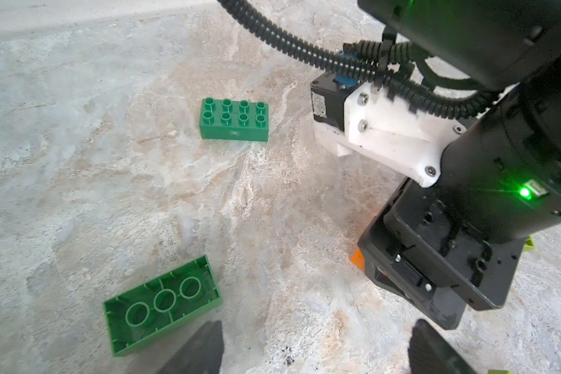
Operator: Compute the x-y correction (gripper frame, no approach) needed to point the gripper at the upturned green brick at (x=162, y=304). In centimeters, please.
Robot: 10.0 to the left, 6.3 down
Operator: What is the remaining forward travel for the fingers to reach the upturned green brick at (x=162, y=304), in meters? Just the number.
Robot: 0.060
